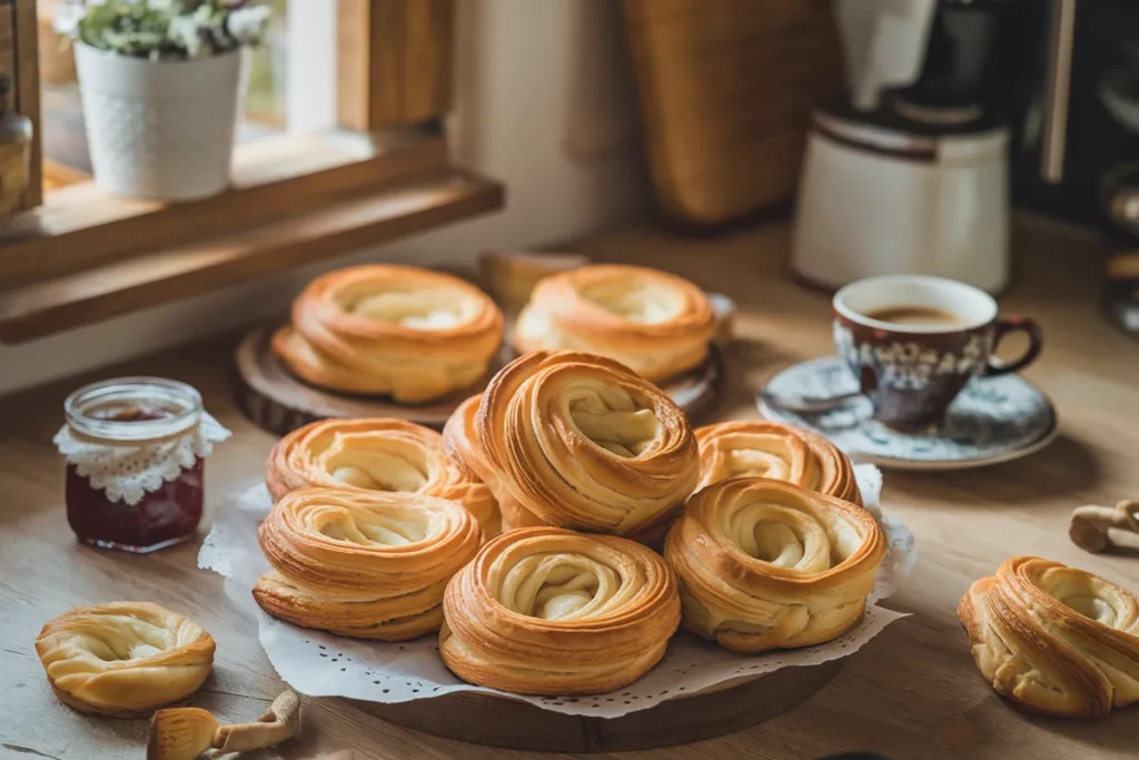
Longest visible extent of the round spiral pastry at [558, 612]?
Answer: It's 98 mm long.
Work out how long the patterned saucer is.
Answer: About 160 mm.
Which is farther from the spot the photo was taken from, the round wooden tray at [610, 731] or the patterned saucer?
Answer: the patterned saucer
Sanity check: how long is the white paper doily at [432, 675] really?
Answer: About 296 mm, I think.
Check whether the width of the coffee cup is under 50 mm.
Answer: no
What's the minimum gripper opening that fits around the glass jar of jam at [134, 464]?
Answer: My estimate is 63 mm.
